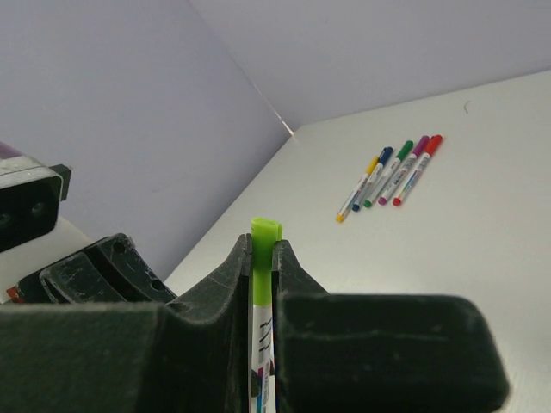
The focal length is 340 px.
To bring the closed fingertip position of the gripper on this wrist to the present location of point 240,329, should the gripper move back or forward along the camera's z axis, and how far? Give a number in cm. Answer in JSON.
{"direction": "back", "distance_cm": 5.0}

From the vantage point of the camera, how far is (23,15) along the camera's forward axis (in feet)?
2.069

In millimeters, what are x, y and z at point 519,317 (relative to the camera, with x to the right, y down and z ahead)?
(196, 93, 276)

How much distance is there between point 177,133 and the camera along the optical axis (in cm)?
80.9

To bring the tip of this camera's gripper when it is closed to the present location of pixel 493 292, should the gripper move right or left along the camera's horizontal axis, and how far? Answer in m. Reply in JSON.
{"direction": "right", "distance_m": 0.194}

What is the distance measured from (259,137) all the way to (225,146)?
4.22 inches

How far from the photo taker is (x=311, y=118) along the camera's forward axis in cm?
88.7

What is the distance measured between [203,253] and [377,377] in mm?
736

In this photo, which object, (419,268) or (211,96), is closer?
(419,268)

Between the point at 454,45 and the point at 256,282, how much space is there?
55.4 cm

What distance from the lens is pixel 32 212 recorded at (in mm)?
181

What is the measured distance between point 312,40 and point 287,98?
209 millimetres

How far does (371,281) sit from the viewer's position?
398 millimetres

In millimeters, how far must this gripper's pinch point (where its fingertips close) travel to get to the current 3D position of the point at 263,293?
25

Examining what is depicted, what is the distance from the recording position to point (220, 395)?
0.232 feet

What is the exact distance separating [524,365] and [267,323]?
0.217 m

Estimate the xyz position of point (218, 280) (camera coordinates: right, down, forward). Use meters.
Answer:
(-0.018, 0.022, 0.097)

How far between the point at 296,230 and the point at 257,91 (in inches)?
19.99

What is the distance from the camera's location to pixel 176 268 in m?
0.765

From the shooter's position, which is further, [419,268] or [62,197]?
[419,268]

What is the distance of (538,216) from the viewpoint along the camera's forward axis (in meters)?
0.329

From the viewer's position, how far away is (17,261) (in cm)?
17.7

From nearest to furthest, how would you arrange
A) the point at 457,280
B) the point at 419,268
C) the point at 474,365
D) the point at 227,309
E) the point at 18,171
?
the point at 474,365
the point at 227,309
the point at 18,171
the point at 457,280
the point at 419,268

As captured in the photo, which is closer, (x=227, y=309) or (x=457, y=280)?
(x=227, y=309)

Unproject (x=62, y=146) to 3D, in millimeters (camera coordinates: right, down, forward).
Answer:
(-442, -116, 675)

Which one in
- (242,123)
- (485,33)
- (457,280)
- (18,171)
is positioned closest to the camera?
(18,171)

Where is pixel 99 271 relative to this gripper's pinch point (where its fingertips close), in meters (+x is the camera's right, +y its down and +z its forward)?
(-0.104, 0.023, 0.048)
